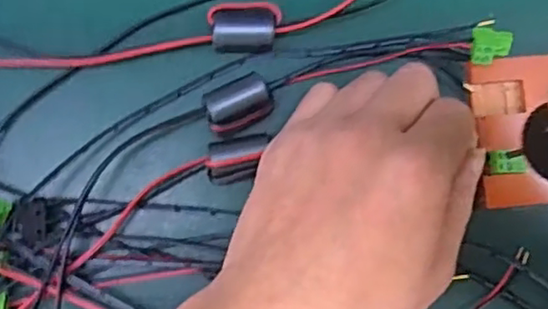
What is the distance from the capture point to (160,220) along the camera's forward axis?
31.4cm

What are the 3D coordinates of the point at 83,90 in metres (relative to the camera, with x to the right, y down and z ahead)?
(-0.089, -0.030, 0.310)

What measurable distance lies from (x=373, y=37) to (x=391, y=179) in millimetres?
101

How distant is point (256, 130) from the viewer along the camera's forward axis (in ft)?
1.014

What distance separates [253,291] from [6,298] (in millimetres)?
117

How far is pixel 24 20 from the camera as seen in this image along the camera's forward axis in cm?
31.4

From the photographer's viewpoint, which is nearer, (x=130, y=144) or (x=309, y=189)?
(x=309, y=189)

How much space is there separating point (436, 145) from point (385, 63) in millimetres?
77

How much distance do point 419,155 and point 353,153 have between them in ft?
0.084

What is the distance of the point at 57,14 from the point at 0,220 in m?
0.099

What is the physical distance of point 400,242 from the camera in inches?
9.51

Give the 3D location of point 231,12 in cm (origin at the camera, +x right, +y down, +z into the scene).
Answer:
(-2.0, -6.7, 31.0)

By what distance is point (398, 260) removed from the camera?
0.242 m

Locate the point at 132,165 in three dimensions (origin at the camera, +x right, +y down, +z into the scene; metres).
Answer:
(-0.066, 0.005, 0.310)

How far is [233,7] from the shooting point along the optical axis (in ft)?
1.026

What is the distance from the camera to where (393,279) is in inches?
9.59

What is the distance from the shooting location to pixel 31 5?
0.315 metres

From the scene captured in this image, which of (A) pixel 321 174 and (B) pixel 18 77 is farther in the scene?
(B) pixel 18 77

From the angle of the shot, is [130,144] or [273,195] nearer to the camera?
[273,195]

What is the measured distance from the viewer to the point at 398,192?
0.240m
